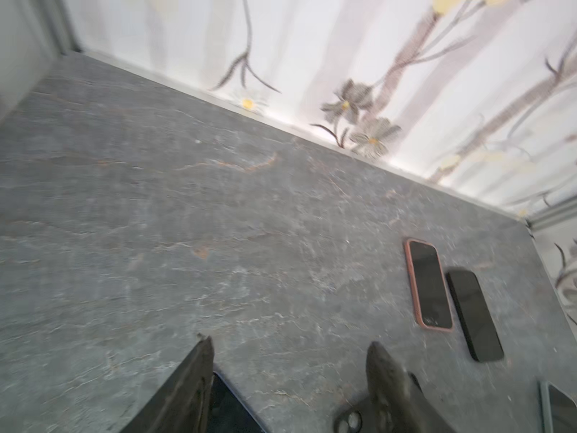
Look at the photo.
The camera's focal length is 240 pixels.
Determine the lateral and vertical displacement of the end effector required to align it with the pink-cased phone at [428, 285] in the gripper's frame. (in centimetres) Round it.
26 centimetres to the right / 22 centimetres down
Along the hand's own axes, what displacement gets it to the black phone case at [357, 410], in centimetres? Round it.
9 centimetres to the right / 27 centimetres down / 11 centimetres forward
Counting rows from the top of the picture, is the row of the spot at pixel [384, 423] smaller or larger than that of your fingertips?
larger
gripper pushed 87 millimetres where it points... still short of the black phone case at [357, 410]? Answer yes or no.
yes
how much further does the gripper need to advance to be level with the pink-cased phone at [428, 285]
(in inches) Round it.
11 inches
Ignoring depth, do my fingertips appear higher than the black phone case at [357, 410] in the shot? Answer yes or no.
yes
